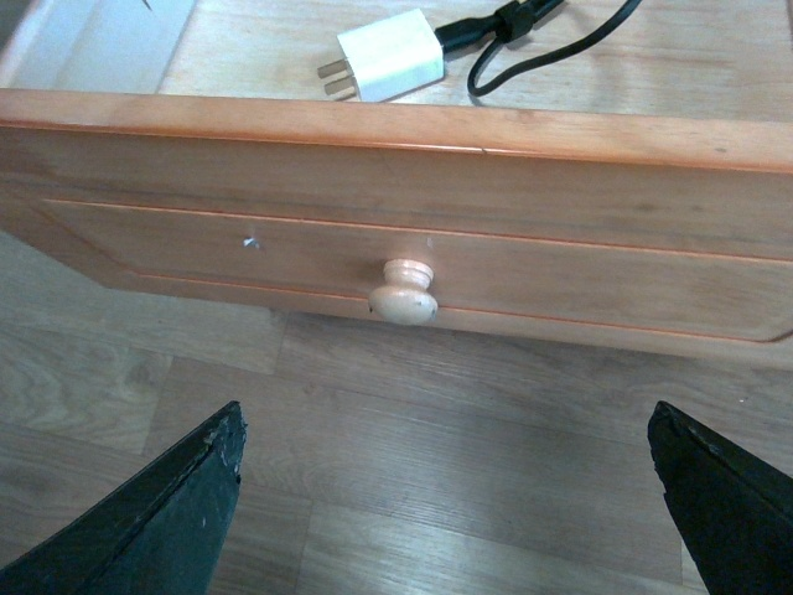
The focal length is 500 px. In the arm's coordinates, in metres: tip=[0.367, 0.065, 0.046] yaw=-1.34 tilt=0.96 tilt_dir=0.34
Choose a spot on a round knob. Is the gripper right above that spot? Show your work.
Round knob: pixel (404, 291)
Going straight down, the gripper lands at: (464, 505)
Gap right in the picture ≈ -0.013 m
Gap up in the picture ≈ 0.053 m
Picture right, in the arm's axes = (cos(yaw), sin(yaw)) = (cos(-1.34), sin(-1.34)) = (0.229, -0.973)
Picture up, in the arm's axes = (-sin(yaw), cos(yaw)) = (0.973, 0.229)
Move = gap right × picture right + gap up × picture up = -0.013 × (0.229, -0.973) + 0.053 × (0.973, 0.229) = (0.049, 0.025) m
New position = tip + move = (0.367, 0.065) + (0.049, 0.025) = (0.416, 0.090) m
Distance to move = √(0.049² + 0.025²) = 0.055 m
Lined up (within 0.02 m)? 0.055 ≥ 0.02, so no
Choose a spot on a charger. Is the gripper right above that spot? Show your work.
Charger: pixel (390, 55)
Going straight down, the gripper lands at: (464, 505)
Gap right in the picture ≈ -0.023 m
Gap up in the picture ≈ 0.193 m
Picture right, in the arm's axes = (cos(yaw), sin(yaw)) = (cos(-1.34), sin(-1.34)) = (0.229, -0.973)
Picture up, in the arm's axes = (-sin(yaw), cos(yaw)) = (0.973, 0.229)
Move = gap right × picture right + gap up × picture up = -0.023 × (0.229, -0.973) + 0.193 × (0.973, 0.229) = (0.183, 0.067) m
New position = tip + move = (0.367, 0.065) + (0.183, 0.067) = (0.550, 0.132) m
Distance to move = √(0.183² + 0.067²) = 0.195 m
Lined up (within 0.02 m)? 0.195 ≥ 0.02, so no
